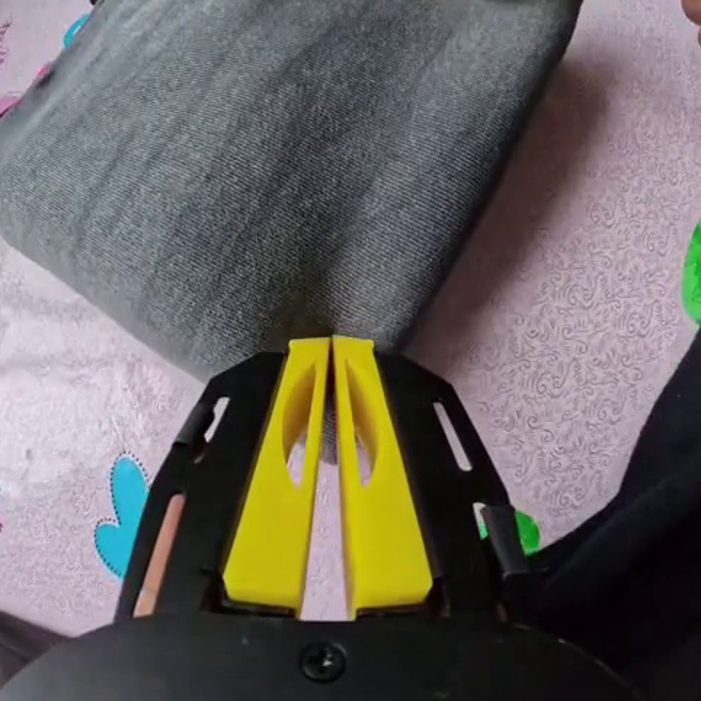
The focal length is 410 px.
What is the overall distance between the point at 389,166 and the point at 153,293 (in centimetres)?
11.0

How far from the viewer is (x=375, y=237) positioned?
15.3 cm

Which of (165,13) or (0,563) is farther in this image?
(0,563)

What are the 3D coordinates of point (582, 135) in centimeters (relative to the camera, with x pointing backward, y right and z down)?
(-20.1, 13.9, -12.4)

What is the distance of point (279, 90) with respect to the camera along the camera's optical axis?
154mm

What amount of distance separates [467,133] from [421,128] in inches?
0.76

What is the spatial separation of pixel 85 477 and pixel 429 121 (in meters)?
0.286

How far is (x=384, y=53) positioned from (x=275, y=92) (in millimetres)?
52

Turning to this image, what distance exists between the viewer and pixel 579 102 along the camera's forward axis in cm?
20.2

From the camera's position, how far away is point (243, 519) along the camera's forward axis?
2.79 inches

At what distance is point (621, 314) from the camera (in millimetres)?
194

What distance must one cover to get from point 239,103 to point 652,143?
240 millimetres

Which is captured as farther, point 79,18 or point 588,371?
point 79,18

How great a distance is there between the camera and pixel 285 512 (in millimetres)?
73

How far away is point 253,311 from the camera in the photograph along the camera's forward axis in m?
0.154

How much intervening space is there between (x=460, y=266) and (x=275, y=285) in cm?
10.2

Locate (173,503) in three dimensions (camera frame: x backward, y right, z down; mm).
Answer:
(-72, -34, 30)

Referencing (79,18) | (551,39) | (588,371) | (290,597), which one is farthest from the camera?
(79,18)

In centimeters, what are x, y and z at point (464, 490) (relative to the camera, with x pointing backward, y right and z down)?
(-8.0, 2.4, 2.8)

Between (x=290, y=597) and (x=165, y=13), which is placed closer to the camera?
(x=290, y=597)

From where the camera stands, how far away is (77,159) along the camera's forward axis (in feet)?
0.546

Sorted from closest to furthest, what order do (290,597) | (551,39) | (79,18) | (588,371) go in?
(290,597) < (551,39) < (588,371) < (79,18)

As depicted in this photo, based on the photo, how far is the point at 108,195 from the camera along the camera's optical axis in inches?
6.33
